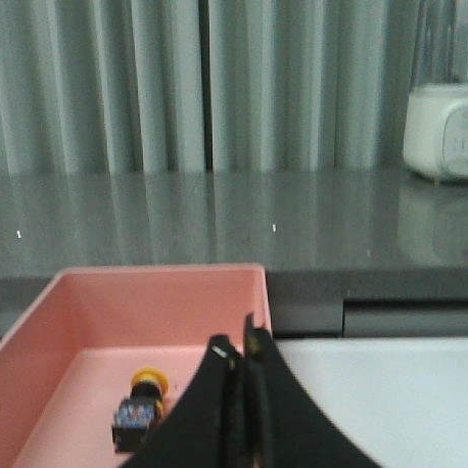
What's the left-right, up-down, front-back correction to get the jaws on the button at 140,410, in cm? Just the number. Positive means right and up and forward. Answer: [-8.7, -23.7, 27.1]
